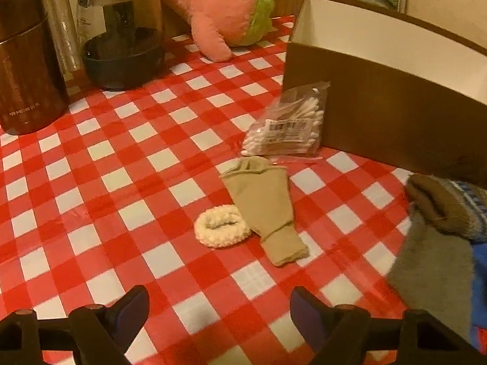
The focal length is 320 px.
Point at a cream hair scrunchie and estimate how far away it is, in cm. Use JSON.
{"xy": [218, 228], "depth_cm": 27.8}
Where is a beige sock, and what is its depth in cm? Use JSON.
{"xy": [256, 185], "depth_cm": 27.9}
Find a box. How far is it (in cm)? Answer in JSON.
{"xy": [420, 99], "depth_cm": 25.3}
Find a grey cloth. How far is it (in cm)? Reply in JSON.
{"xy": [432, 269], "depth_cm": 22.8}
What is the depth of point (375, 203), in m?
0.300
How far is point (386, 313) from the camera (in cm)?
23.4
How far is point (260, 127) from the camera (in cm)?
30.0
